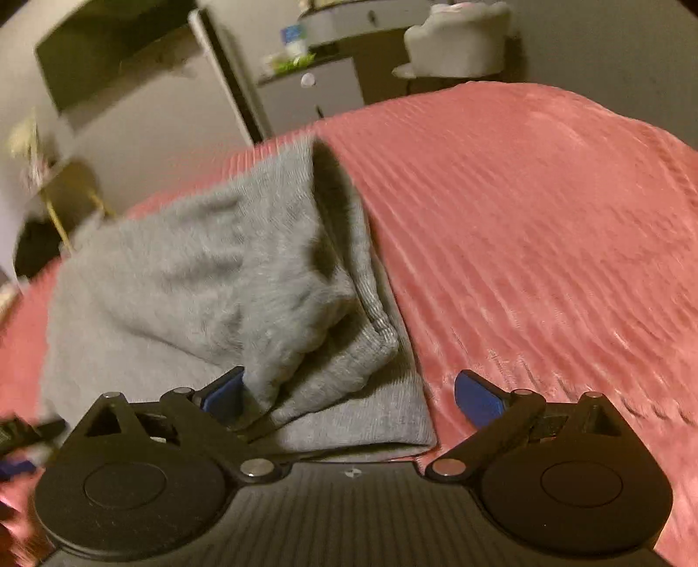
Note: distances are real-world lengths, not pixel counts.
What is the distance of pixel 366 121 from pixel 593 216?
0.373 meters

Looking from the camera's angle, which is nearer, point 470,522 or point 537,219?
point 470,522

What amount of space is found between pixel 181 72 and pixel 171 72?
61mm

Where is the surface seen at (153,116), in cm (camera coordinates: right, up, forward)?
(-115.9, 103.3, 140.1)

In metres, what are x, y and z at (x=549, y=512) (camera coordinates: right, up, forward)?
(0.035, -0.039, 0.040)

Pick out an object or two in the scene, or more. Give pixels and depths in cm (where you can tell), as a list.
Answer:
- pants (209, 279)
- bedspread (545, 217): 22.9 cm

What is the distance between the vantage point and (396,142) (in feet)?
1.251

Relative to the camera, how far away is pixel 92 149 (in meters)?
1.358

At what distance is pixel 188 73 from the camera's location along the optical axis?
1307 mm

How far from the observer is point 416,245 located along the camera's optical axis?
0.801 ft

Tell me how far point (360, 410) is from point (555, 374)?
108mm

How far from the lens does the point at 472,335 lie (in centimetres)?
18.2

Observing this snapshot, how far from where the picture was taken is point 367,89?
4.161 ft

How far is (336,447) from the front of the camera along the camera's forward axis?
0.137 metres

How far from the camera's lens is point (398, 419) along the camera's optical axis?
14.5 cm

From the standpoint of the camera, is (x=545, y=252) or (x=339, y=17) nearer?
(x=545, y=252)

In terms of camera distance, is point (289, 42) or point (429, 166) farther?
point (289, 42)

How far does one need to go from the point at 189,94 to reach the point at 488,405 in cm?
199.5
